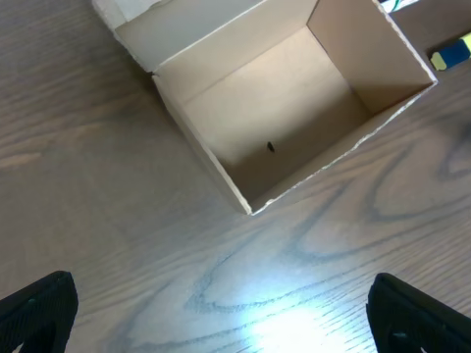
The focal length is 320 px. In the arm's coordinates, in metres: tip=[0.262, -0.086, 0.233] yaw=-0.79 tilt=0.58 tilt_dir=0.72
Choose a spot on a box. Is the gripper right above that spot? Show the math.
Box: pixel (287, 75)
Where the gripper would land: (207, 237)
Gap right in the image ≈ 0.087 m
Gap up in the image ≈ 0.181 m
Image right, in the arm's axes = (cos(yaw), sin(yaw)) = (cos(-0.79), sin(-0.79)) = (0.704, -0.710)
Image up, in the arm's axes = (-sin(yaw), cos(yaw)) = (0.710, 0.704)
Move = gap right × image right + gap up × image up = 0.087 × (0.704, -0.710) + 0.181 × (0.710, 0.704) = (0.190, 0.066) m
Target = tip + move = (0.262, -0.086) + (0.190, 0.066) = (0.452, -0.020) m
Length of the move = √(0.190² + 0.066²) = 0.201 m
Lined up (within 0.02 m)? 0.201 ≥ 0.02, so no
